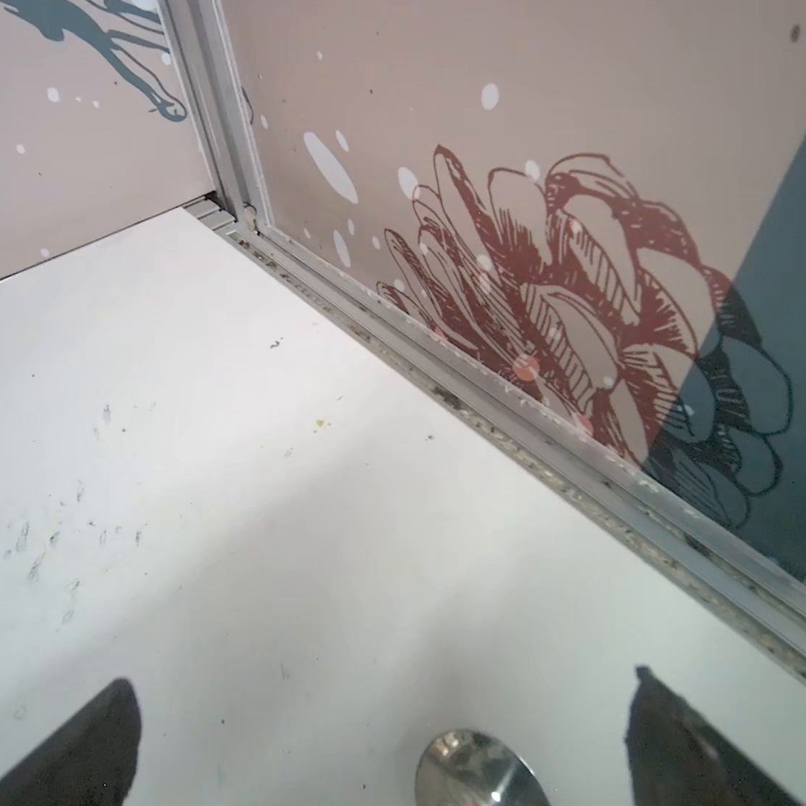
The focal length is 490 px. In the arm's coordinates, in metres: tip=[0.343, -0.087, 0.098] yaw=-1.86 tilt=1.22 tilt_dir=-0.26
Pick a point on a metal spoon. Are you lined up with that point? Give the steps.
Metal spoon: at (483, 801)
Where the gripper would land if lowered vertically: (397, 788)
Offset right in the image: about 0.026 m
Offset up in the image: about -0.006 m
Image right, in the arm's axes = (cos(yaw), sin(yaw)) = (cos(-1.86), sin(-1.86)) = (-0.285, -0.958)
Image up, in the arm's axes = (-sin(yaw), cos(yaw)) = (0.958, -0.285)
Move = offset right * image right + offset up * image up = 0.026 * (-0.285, -0.958) + (-0.006) * (0.958, -0.285) = (-0.013, -0.023) m
Target = tip + move = (0.343, -0.087) + (-0.013, -0.023) = (0.330, -0.110) m
Distance to move = sqrt((-0.013)^2 + (-0.023)^2) = 0.026 m
Lined up (within 0.02 m)? 0.026 >= 0.02, so no
